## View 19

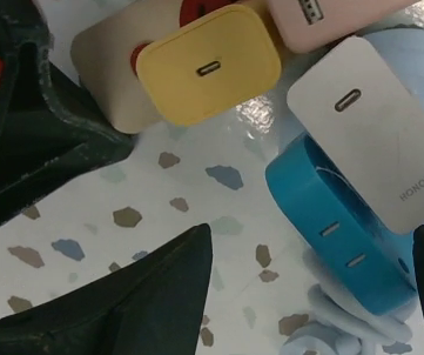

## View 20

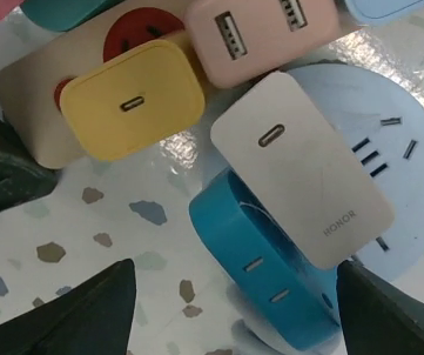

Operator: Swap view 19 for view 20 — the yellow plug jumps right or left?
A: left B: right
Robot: A
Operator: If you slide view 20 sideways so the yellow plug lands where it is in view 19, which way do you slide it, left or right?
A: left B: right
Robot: B
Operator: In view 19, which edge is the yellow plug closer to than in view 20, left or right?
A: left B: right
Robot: B
